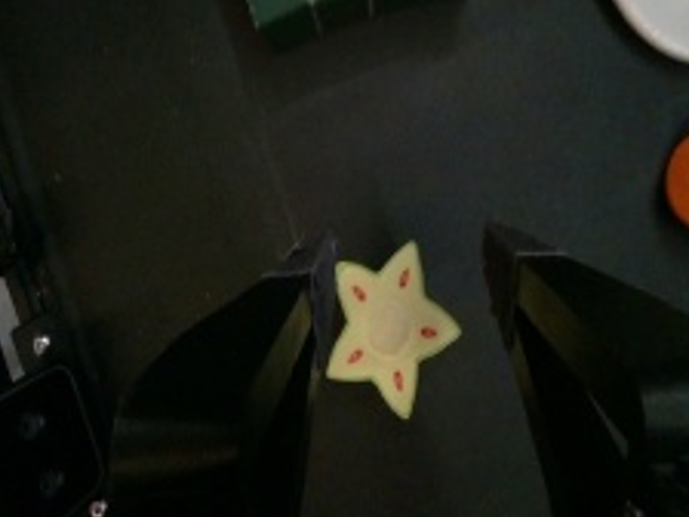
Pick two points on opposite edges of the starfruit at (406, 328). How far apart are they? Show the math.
Actual size ≈ 4.2 cm
Edges: (347, 323), (460, 334)
Size in pixels = √((460 - 347)² + (334 - 323)²) = 114 px
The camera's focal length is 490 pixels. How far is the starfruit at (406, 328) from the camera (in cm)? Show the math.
Distance from the camera = focal length × actual size / size in pixels = 490 × 4.2 / 114 = 18.1 cm
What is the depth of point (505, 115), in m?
0.215
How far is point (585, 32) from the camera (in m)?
0.215
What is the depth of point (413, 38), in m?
0.215
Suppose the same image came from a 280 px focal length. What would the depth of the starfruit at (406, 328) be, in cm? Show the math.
Distance from the camera = focal length × actual size / size in pixels = 280 × 4.2 / 114 = 10.3 cm
